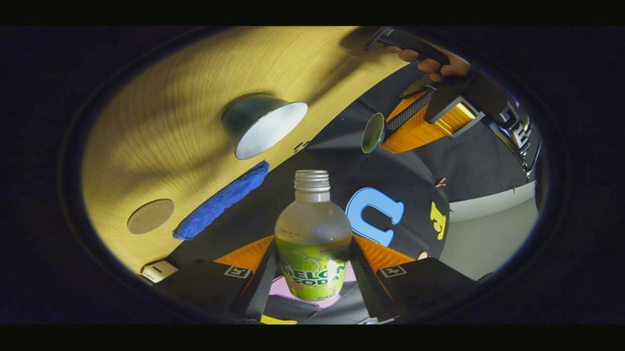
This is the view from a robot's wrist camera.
Checking the spot at pixel (318, 218) against the spot at pixel (226, 236), the one with less depth is the spot at pixel (318, 218).
The spot at pixel (274, 255) has a depth from the camera of 110 millimetres.
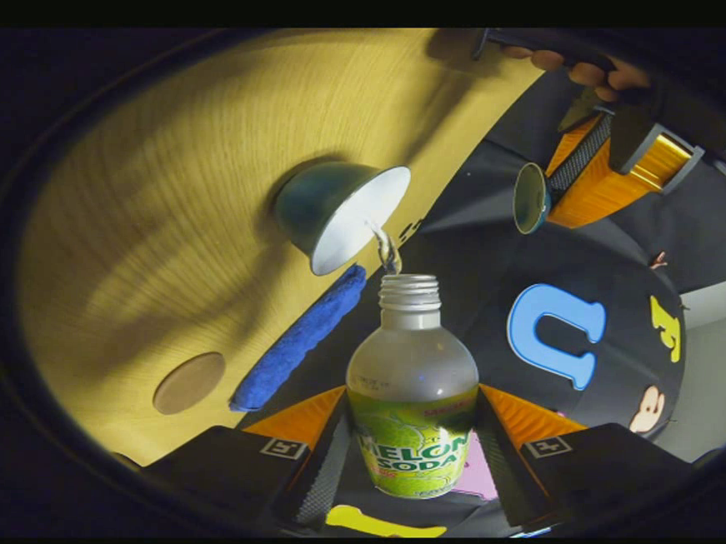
Checking the spot at pixel (472, 251) against the spot at pixel (242, 305), the one with less depth is the spot at pixel (242, 305).
The spot at pixel (226, 173) has a depth from the camera of 86 millimetres.
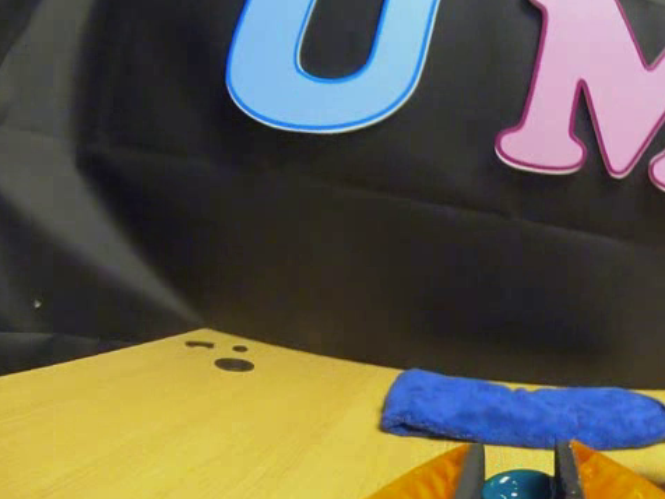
Checking the spot at pixel (527, 84) against the spot at pixel (305, 262), the one with less depth is the spot at pixel (527, 84).
The spot at pixel (294, 453) has a depth from the camera of 368 millimetres.
